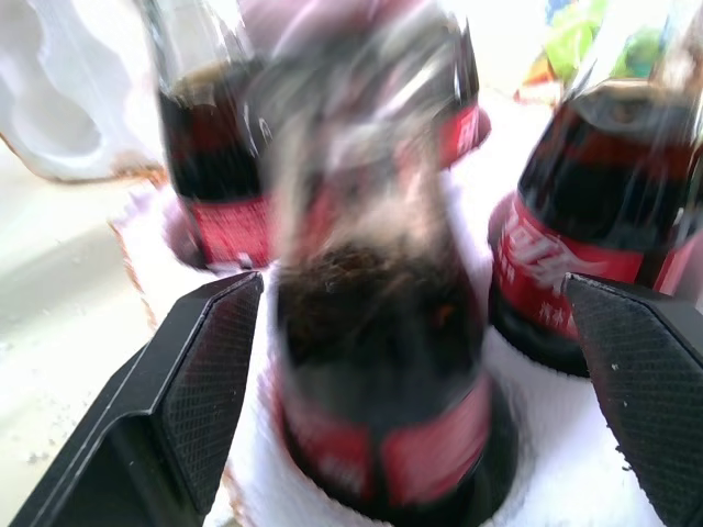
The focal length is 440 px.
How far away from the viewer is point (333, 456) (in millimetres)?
95

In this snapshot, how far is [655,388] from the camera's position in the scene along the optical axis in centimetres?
7.0

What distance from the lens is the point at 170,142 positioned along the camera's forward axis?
0.438ft

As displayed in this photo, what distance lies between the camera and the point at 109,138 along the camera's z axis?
34.0 cm

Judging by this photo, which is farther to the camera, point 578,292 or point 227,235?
point 227,235

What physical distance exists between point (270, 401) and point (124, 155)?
313 mm

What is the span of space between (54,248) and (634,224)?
0.348 meters

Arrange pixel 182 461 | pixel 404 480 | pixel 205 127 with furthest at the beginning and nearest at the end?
pixel 205 127 → pixel 404 480 → pixel 182 461

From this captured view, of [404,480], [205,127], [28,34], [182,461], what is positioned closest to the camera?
[182,461]

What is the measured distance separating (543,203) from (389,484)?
0.082 m

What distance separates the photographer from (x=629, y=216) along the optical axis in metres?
0.108

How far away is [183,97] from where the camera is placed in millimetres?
124

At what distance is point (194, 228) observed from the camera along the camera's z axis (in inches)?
5.84

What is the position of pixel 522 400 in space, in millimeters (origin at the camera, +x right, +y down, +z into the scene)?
(52, 40, 126)

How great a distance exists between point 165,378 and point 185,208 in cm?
9.7

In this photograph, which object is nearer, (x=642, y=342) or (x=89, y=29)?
(x=642, y=342)

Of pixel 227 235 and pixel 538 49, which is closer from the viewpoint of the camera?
pixel 227 235

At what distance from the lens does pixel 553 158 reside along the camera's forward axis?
0.378 ft

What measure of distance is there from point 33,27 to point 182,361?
1.083 ft

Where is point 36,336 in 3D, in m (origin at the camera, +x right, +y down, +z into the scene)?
(-0.179, 0.043, 0.248)

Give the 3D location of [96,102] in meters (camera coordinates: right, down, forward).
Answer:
(-0.187, -0.120, 0.320)

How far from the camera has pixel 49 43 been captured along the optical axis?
28.9 centimetres

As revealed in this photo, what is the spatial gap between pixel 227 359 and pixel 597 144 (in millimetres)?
98
